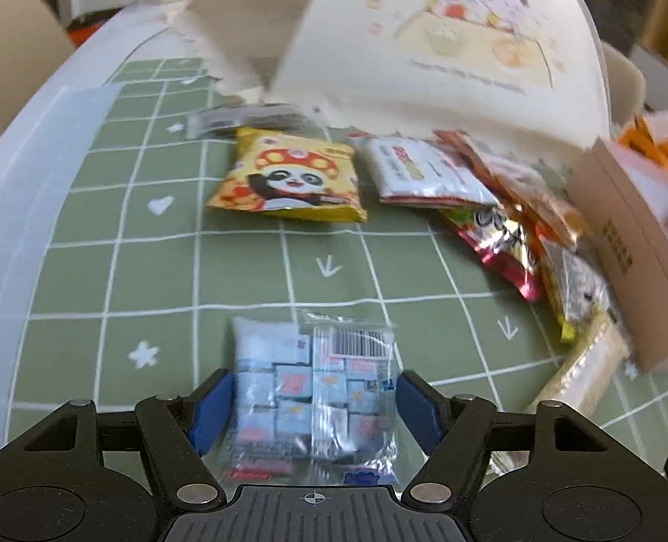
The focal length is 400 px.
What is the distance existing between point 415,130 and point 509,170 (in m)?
0.095

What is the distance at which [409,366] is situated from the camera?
7.21 inches

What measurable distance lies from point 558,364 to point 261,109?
0.921 ft

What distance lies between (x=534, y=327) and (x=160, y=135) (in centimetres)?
29.2

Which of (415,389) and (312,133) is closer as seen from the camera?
(415,389)

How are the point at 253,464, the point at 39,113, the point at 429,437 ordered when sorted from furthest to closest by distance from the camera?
the point at 39,113 > the point at 253,464 > the point at 429,437

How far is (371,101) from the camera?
324 mm

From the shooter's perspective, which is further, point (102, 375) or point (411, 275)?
point (411, 275)

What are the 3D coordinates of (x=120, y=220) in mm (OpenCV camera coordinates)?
(-125, -31, 208)

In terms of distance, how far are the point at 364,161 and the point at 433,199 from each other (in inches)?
2.55

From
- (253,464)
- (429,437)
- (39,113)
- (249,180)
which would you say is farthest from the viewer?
(39,113)

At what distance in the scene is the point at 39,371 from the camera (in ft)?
0.468

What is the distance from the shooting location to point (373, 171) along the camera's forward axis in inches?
9.74

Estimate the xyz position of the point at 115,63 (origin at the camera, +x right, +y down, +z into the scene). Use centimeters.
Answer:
(-25.2, -24.7, 36.6)

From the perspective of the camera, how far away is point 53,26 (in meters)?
0.651

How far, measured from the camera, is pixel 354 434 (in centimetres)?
13.8

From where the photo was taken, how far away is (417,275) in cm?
22.2

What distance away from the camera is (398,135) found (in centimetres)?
32.4

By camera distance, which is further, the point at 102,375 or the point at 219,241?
the point at 219,241

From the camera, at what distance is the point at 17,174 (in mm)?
221

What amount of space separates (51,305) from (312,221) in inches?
6.10

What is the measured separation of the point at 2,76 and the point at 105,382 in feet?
2.678

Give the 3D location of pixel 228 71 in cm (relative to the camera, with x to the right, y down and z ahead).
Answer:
(-10.5, -20.4, 35.5)
